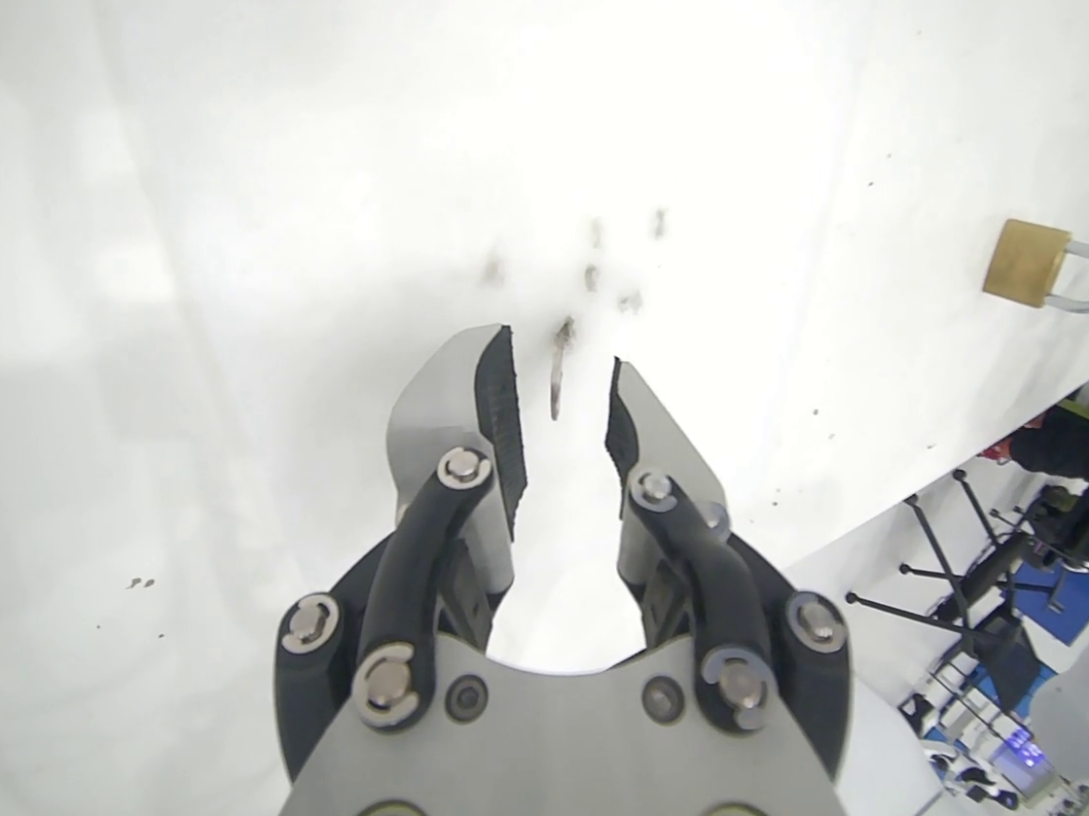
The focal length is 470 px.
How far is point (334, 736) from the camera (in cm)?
5.4
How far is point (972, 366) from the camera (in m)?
0.32
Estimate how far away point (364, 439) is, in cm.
14.0
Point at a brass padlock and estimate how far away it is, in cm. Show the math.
Position in the image: (1024, 269)
Endpoints: (1048, 305), (1070, 233)
Apparent size = √((1070 − 1048)² + (305 − 233)²) = 75 px
Physical size ≈ 4.0 cm
Depth = focal length × physical size / apparent size = 470 × 4.0 / 75 = 25.1 cm
